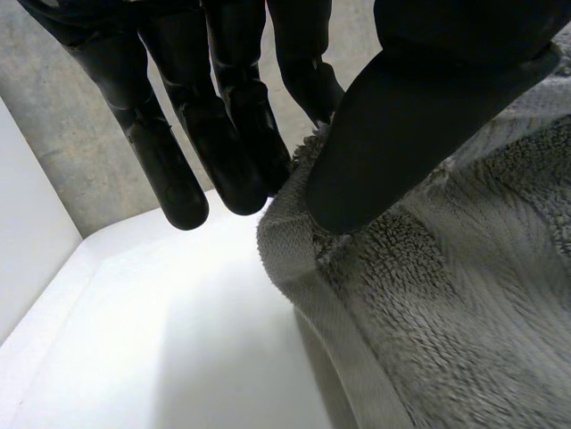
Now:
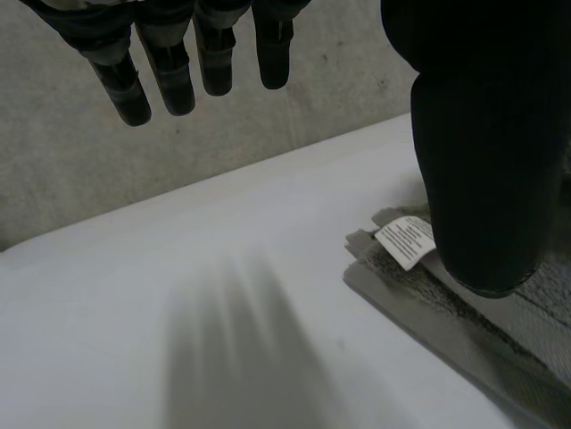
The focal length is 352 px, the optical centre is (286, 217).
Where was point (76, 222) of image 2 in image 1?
[157, 207]
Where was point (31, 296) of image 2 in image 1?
[142, 281]
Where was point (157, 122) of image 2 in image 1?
hidden
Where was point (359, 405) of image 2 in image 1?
out of view
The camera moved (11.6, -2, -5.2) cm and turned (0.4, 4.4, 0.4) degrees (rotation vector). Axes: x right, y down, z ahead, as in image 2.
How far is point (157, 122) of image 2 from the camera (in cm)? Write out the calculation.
Match in image 1: hidden, so can't triangulate
Depth ≈ 61.8 cm
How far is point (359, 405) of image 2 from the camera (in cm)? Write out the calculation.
Match in image 1: out of view, so can't triangulate
Depth ≈ 17.2 cm
